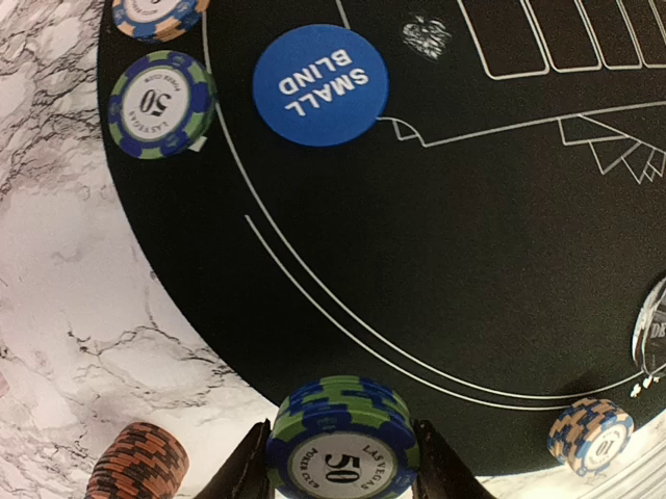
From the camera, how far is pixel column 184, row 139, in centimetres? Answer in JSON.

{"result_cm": 10.4}

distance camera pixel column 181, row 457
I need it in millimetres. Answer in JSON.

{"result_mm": 141}

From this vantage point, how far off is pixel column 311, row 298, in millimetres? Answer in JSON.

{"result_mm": 132}

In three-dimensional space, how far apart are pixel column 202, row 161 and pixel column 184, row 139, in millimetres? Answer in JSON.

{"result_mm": 18}

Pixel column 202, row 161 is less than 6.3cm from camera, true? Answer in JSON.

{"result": false}

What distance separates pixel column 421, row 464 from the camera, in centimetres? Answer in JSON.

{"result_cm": 7.8}

